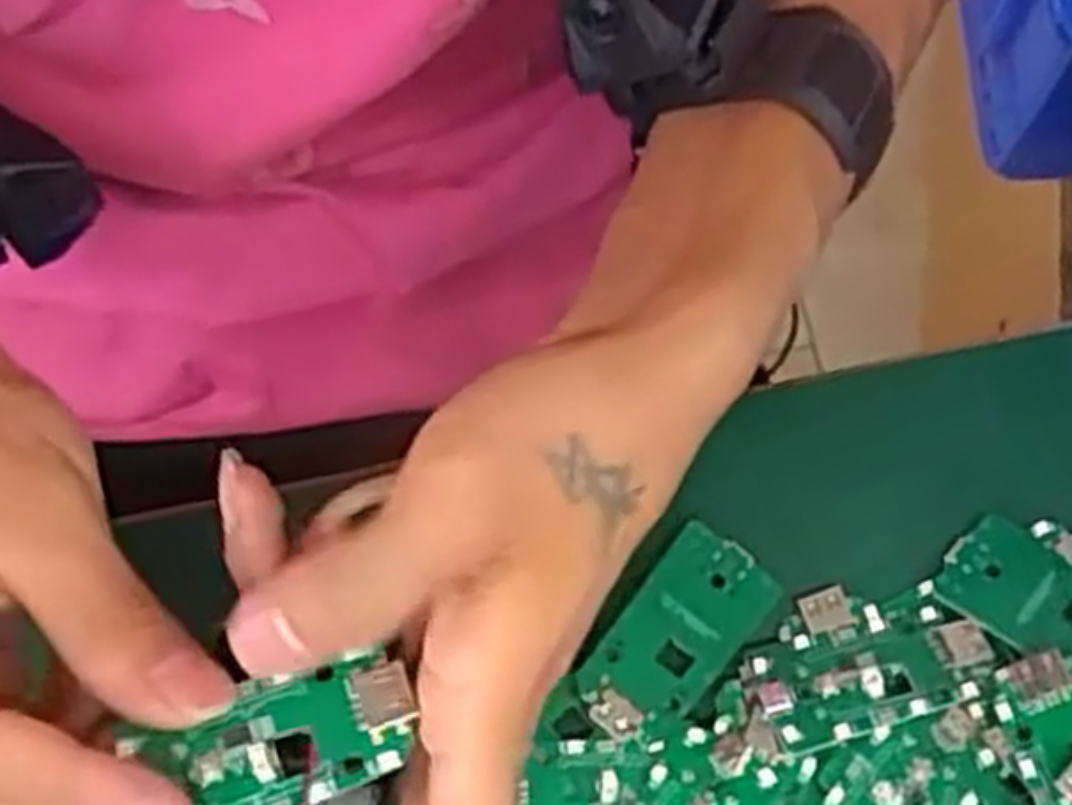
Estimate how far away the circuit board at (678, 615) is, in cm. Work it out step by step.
Edge pixels: (737, 543), (593, 735)
Actual size ≈ 6.5 cm
Size in the image = √((737 − 593)² + (735 − 543)²) = 240 px
Focal length ≈ 1360 px
Depth = focal length × actual size / size in the image = 1360 × 6.5 / 240 = 36.8 cm
